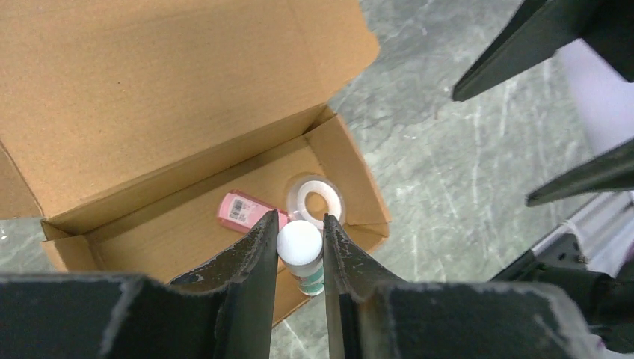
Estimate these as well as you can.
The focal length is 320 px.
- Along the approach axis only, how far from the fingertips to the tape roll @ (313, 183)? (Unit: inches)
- Around 3.2 inches.
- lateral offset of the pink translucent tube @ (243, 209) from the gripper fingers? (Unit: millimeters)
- Left by 45 millimeters.
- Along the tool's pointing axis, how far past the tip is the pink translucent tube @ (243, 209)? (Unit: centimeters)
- Around 4.6 centimeters.
